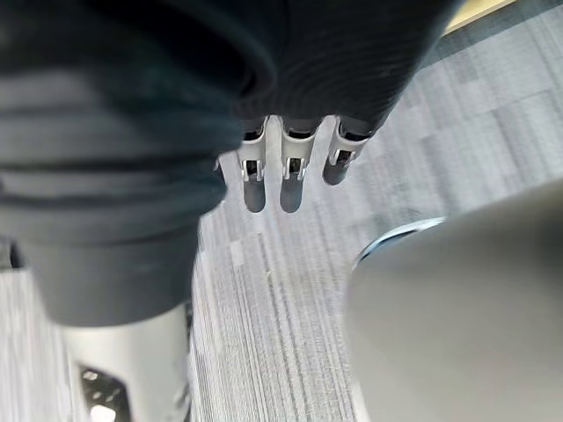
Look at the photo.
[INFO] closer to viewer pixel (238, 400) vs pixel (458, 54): pixel (458, 54)
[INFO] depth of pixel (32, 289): 1.26 metres
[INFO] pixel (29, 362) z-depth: 1.20 metres
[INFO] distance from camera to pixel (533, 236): 0.10 metres
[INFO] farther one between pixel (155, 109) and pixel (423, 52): pixel (423, 52)
